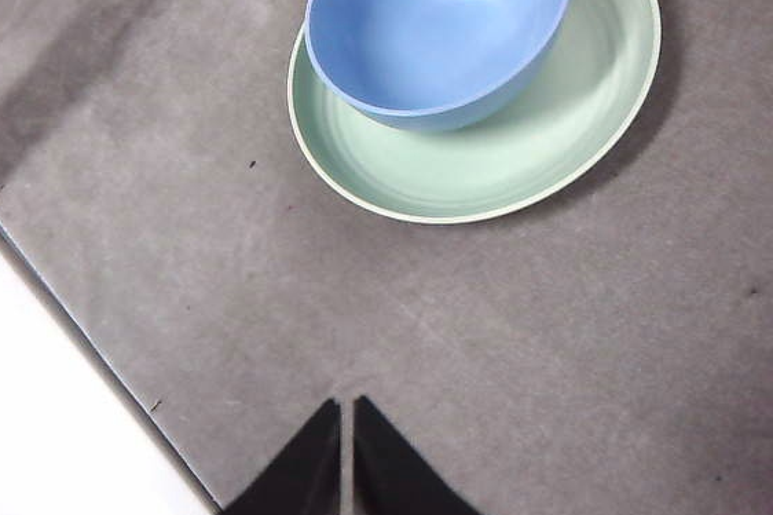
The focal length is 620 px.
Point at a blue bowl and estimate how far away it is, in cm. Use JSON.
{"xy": [429, 33], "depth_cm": 37.0}
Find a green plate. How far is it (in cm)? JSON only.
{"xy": [502, 164], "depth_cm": 33.4}
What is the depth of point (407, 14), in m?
0.37
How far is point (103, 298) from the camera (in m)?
0.40
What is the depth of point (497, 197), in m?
0.32
